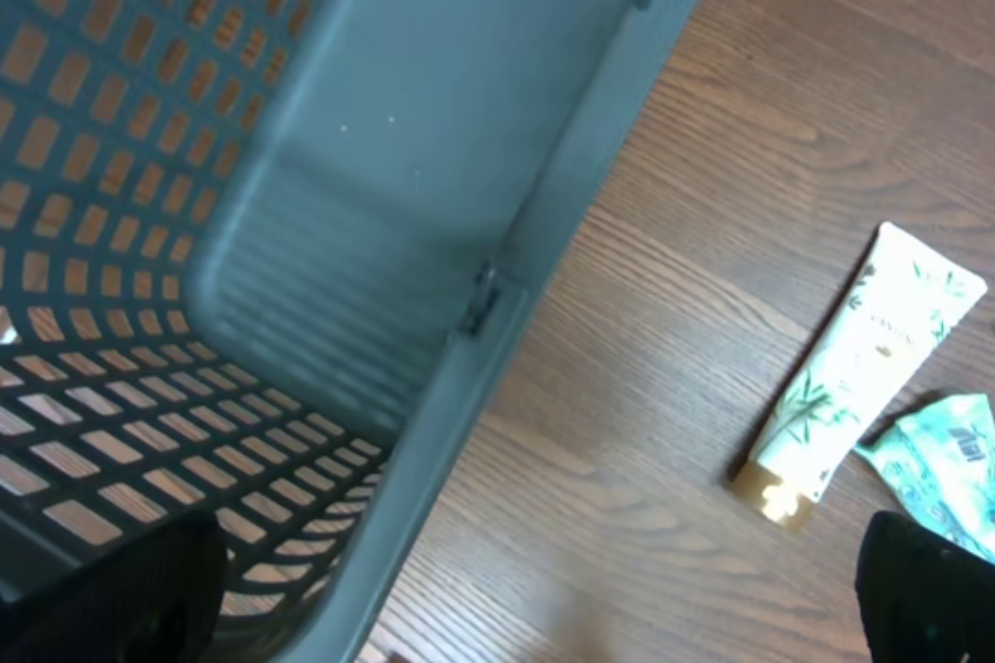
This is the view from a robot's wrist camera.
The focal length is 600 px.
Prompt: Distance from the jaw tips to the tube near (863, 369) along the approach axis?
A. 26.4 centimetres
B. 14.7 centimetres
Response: A.

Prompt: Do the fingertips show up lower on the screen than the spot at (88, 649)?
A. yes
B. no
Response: B.

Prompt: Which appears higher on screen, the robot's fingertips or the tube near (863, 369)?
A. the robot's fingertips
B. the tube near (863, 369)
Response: B.

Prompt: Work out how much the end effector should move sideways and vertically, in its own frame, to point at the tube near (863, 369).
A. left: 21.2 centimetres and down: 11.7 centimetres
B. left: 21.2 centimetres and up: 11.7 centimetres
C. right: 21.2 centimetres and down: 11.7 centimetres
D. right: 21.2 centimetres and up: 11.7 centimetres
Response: C.

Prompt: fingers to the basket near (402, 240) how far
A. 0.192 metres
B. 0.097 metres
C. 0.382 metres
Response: C.

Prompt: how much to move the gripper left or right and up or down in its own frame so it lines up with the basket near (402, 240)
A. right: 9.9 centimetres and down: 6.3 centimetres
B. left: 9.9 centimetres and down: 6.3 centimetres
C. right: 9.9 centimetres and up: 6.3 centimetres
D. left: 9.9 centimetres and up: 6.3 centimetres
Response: B.

